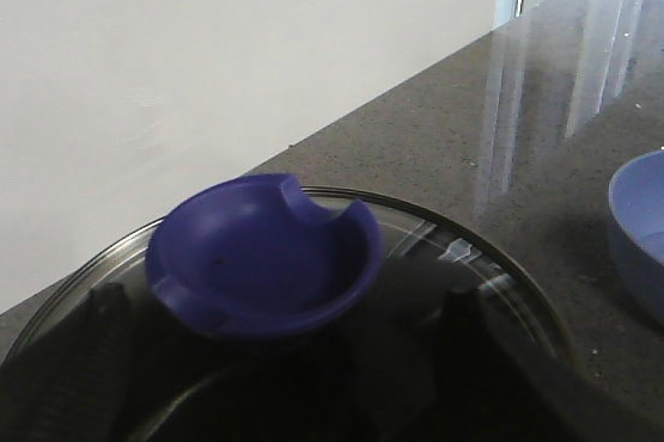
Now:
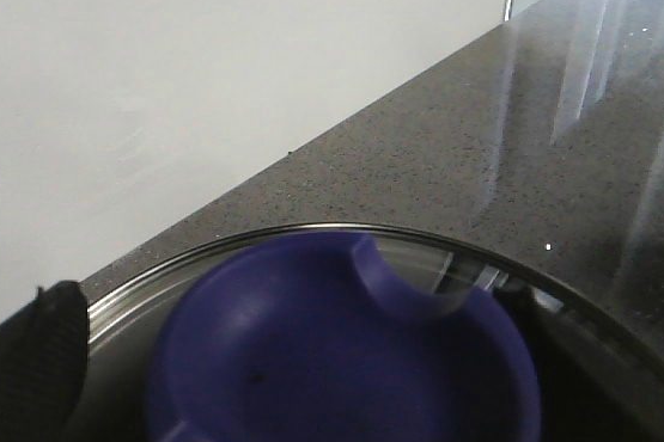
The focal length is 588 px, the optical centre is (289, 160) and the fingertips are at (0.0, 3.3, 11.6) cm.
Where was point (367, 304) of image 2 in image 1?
[290, 217]
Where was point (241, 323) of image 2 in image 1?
[208, 228]
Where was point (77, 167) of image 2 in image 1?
[100, 154]
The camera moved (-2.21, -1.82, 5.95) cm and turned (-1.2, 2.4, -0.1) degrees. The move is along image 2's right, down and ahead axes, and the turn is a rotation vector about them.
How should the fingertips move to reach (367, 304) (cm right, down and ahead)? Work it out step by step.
Same point in image 1: (290, 217)
Lens distortion: small
Corrected for the turn = (290, 217) rotated by (1.2, -2.4, 0.1) degrees = (265, 205)
Parallax in x = 265 − 367 = -102 px
Pixels from centre = 265 − 289 = -24 px
Depth = (focal length × move right − pixels from centre × move ahead) / parallax = (588 × (-2.21) − (-24) × 5.95) / (-102) = (-1299.48 − (-142.8)) / (-102) = -1156.68 / (-102) = 11.3 cm
Right of the camera = (x − centre x) × depth / focal length = (367 − 289) × 11.3 / 588 = 1.5 cm
Down from the camera = (y − centre y) × depth / focal length = (304 − 160) × 11.3 / 588 = 2.8 cm
From the fingertips = (right, down, depth) − fingertips = (1.5, 2.8, 11.3) − (0.0, 3.3, 11.6) = (1.5, -0.5, -0.3) cm
Would closing now pinch that exact spot? yes
